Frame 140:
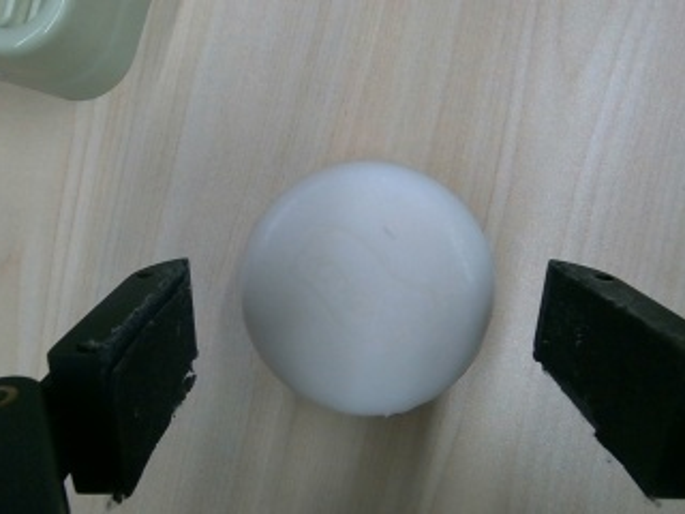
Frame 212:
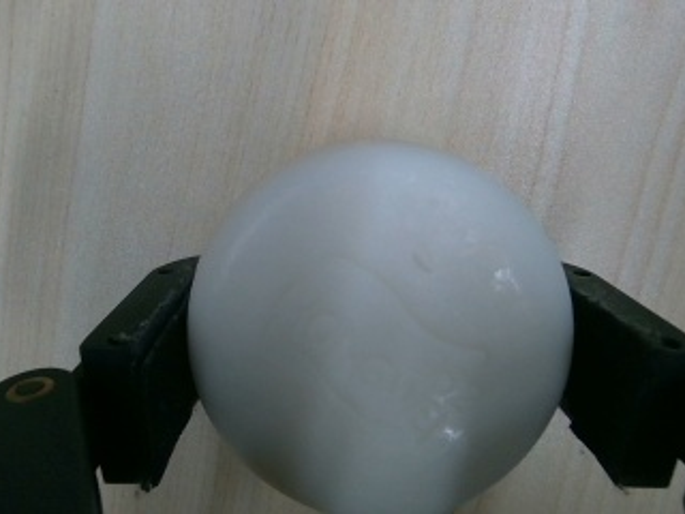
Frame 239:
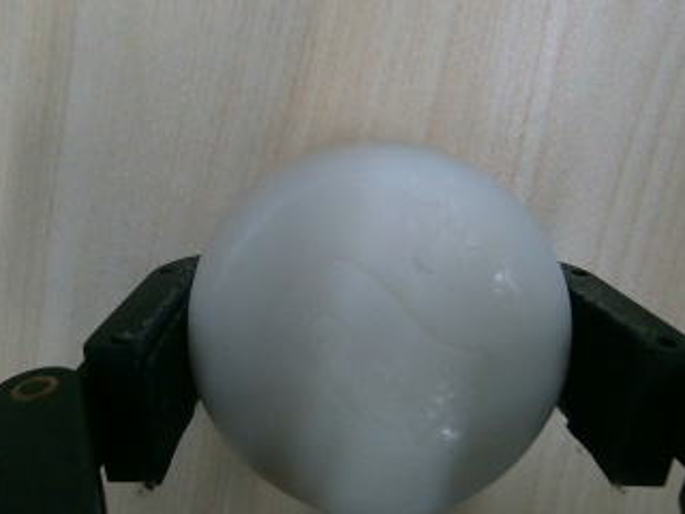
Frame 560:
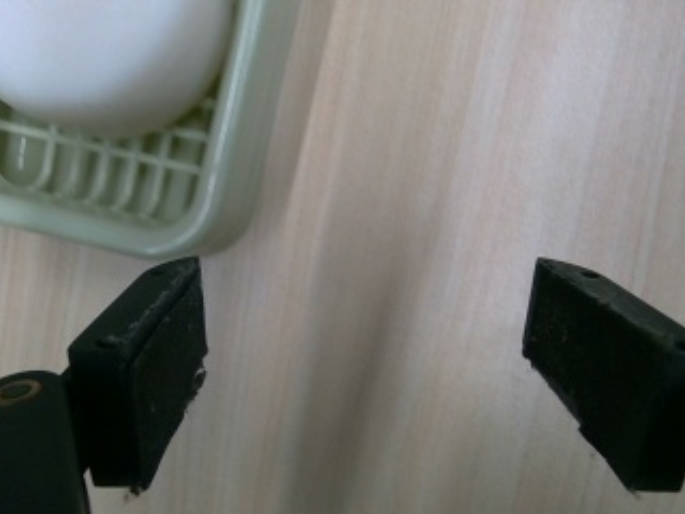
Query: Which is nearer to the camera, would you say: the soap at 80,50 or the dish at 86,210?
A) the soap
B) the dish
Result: A) the soap
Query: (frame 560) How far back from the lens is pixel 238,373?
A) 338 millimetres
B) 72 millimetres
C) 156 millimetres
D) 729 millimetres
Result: C) 156 millimetres
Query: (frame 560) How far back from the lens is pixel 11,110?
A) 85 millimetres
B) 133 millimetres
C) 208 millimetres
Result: B) 133 millimetres
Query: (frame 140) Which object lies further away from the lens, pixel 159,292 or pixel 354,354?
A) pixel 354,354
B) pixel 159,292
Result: A) pixel 354,354
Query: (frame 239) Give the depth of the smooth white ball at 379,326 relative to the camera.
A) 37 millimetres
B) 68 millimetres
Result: B) 68 millimetres
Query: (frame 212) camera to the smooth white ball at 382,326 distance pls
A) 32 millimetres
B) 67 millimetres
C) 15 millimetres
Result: B) 67 millimetres
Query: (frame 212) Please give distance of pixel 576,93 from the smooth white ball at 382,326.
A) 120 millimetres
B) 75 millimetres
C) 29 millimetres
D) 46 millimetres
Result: B) 75 millimetres
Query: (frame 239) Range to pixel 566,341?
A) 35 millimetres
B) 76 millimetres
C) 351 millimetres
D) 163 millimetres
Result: B) 76 millimetres
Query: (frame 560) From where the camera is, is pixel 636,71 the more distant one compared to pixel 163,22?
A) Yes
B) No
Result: A) Yes
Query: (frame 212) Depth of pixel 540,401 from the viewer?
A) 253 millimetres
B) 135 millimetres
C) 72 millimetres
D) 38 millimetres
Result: C) 72 millimetres
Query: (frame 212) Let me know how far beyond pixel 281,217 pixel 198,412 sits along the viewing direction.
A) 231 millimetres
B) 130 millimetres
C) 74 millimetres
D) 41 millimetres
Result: D) 41 millimetres
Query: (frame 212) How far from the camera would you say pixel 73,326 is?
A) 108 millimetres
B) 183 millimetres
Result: A) 108 millimetres
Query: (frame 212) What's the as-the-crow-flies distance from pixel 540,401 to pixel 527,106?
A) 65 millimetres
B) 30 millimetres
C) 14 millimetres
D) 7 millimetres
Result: A) 65 millimetres
